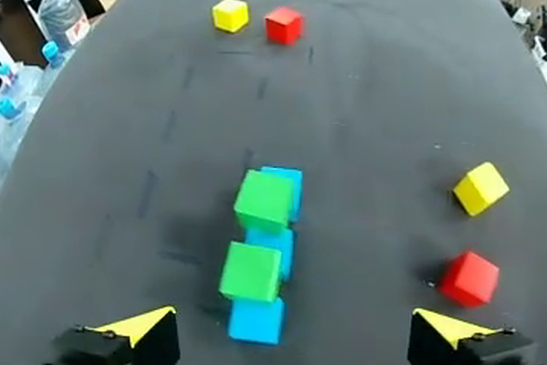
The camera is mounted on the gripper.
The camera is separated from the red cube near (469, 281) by 20 centimeters.
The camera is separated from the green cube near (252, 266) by 18 centimeters.
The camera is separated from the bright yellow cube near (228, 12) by 33 centimeters.
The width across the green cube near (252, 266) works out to 3 centimeters.
